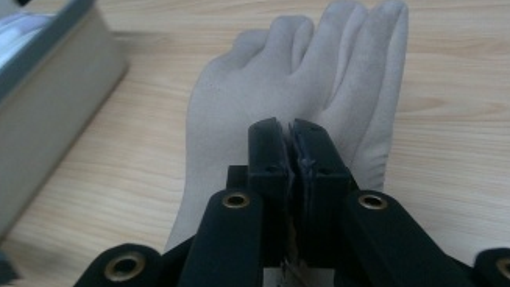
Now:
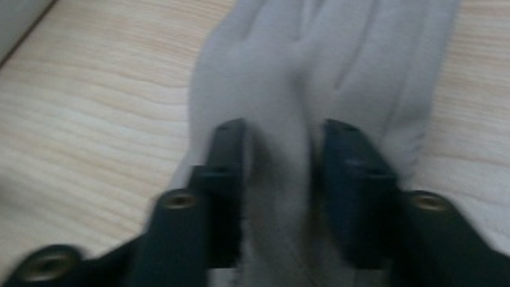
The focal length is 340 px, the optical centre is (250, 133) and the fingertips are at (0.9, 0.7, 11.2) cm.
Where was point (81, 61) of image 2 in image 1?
[114, 162]
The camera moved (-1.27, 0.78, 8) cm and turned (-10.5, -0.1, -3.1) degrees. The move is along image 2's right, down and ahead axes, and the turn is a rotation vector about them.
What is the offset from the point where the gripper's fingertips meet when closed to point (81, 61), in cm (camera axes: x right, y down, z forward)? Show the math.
In image 1: (114, 162)
Lens distortion: small
Corrected for the turn = (114, 162) rotated by (10.5, 0.1, 3.1) degrees = (115, 92)
Shift in x = 115 - 81 = 34 px
Pixels from centre = 115 - 250 = -135 px
Depth = (focal length × move right - pixels from centre × move ahead) / shift = (340 × (-1.27) - (-135) × 8) / 34 = (-431.8 - (-1080)) / 34 = 648.2 / 34 = 19.1 cm
Right of the camera = (x - centre x) × depth / focal length = (81 - 250) × 19.1 / 340 = -9.5 cm
Down from the camera = (y - centre y) × depth / focal length = (61 - 133) × 19.1 / 340 = -4.0 cm
From the fingertips = (right, down, depth) - fingertips = (-9.5, -4.0, 19.1) - (0.9, 0.7, 11.2) = (-10.4, -4.7, 7.9) cm
Between the fingers? no
